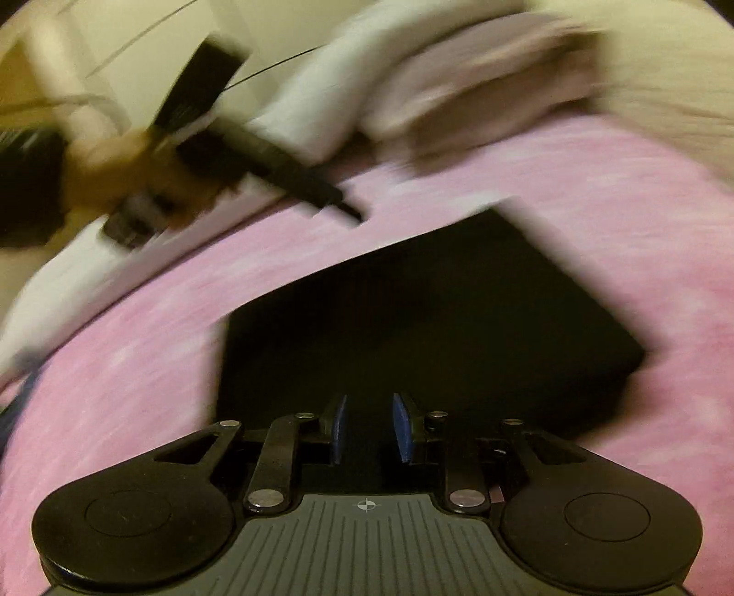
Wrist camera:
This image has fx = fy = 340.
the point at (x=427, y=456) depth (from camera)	84 mm.
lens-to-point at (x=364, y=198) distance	482 mm.
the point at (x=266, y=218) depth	569 mm.
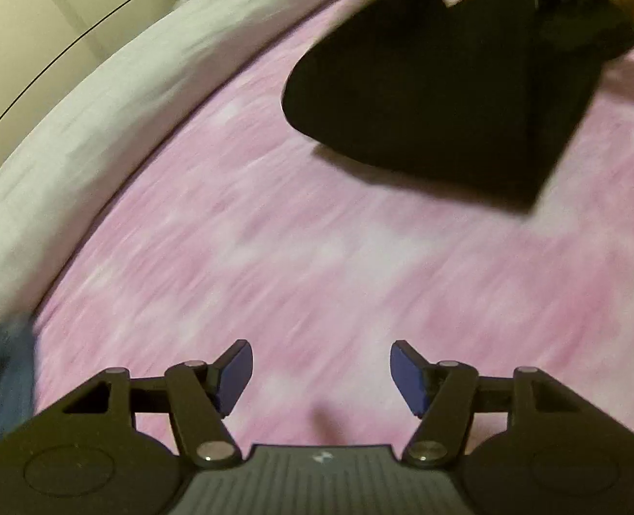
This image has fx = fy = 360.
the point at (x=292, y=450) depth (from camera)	63 mm.
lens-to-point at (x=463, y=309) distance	199 mm.
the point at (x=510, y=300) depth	190 mm.
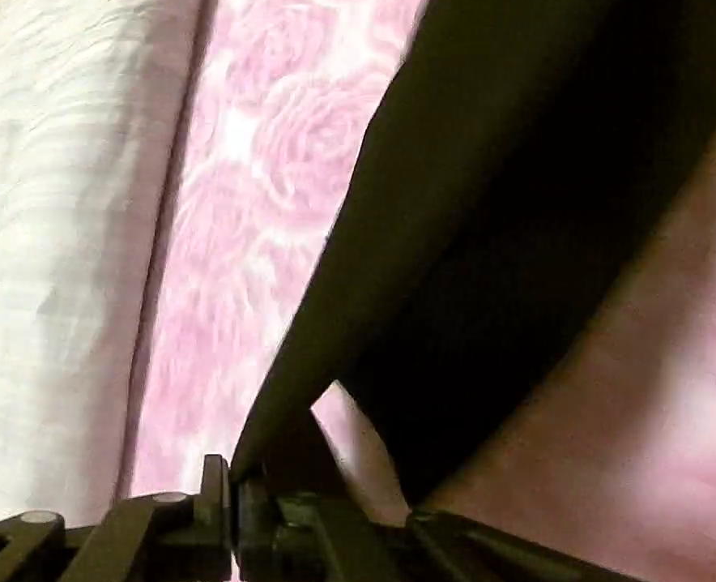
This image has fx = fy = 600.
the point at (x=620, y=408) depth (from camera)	295 mm.
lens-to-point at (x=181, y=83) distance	571 mm.
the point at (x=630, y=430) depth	289 mm.
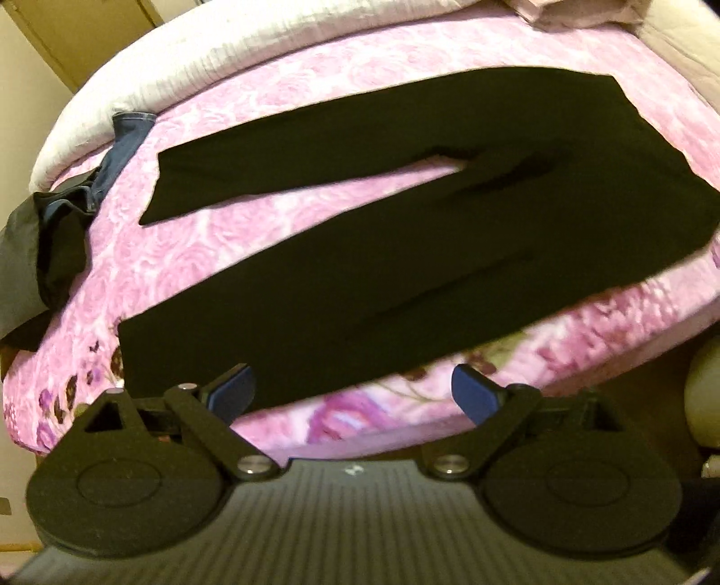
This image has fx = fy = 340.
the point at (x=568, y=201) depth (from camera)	385 mm.
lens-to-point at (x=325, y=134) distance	522 mm.
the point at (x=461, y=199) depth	417 mm.
